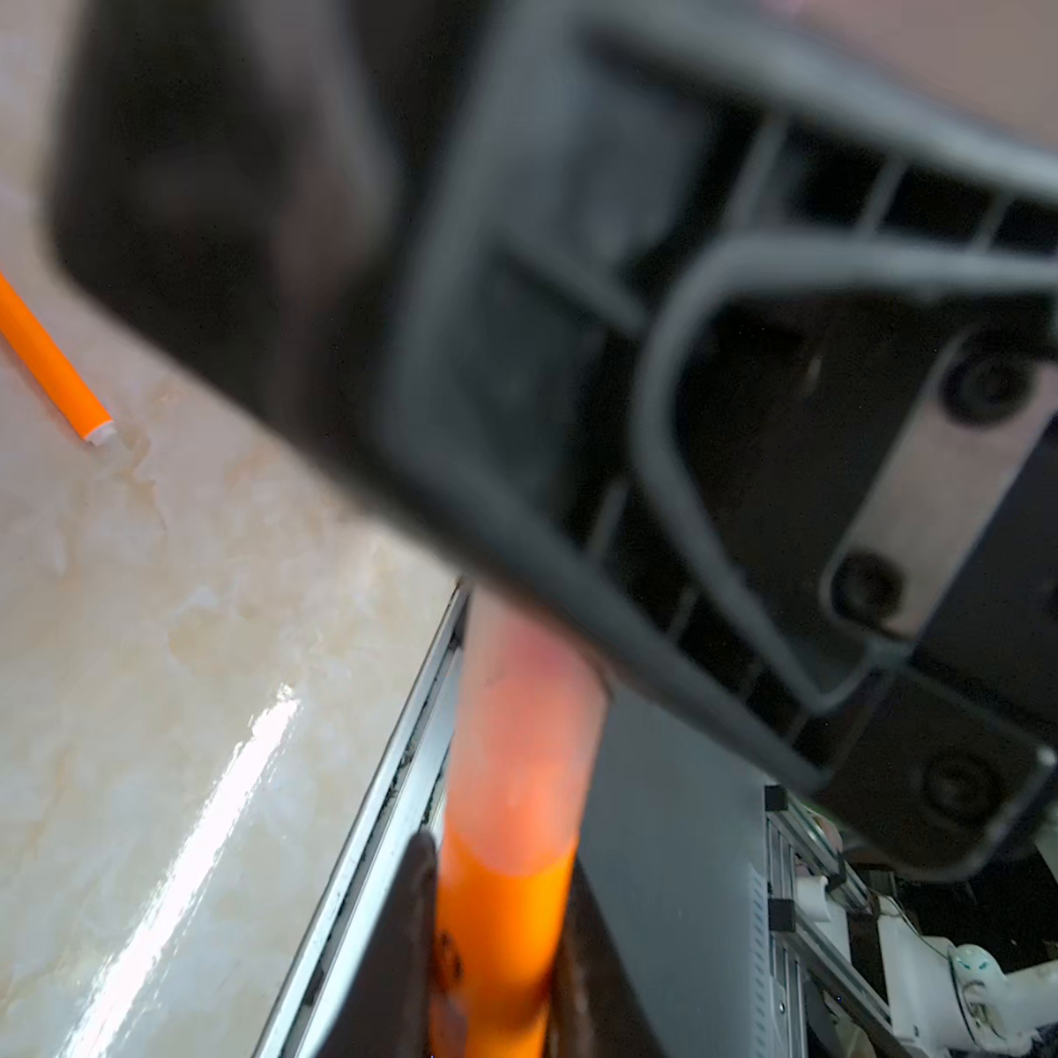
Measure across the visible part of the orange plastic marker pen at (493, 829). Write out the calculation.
Actual size ≈ 1.7 cm
Opposite edges: (443, 822), (577, 841)
Size in pixels = √((577 − 443)² + (841 − 822)²) = 135 px
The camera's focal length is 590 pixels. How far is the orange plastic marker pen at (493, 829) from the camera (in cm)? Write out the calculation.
Depth = focal length × actual size ÷ size in pixels = 590 × 1.7 ÷ 135 = 7.4 cm
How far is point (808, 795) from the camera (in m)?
0.072
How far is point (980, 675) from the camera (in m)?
0.069
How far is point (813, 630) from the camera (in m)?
0.064
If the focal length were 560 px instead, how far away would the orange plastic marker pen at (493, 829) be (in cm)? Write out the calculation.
Depth = focal length × actual size ÷ size in pixels = 560 × 1.7 ÷ 135 = 7.1 cm
